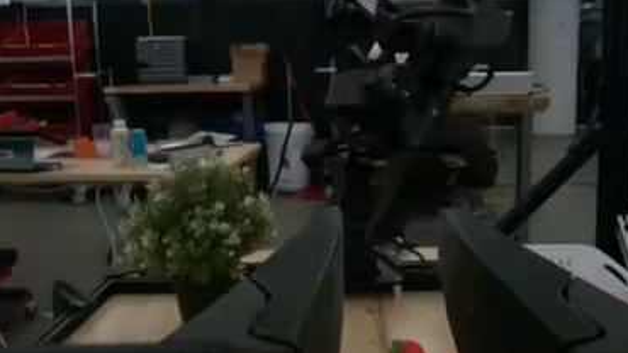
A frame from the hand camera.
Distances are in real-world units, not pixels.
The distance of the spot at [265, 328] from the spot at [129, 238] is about 619 millimetres.
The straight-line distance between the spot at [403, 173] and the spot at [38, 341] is 483 millimetres.
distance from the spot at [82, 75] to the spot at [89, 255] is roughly 1928 millimetres
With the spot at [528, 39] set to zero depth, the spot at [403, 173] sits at -4481 millimetres.
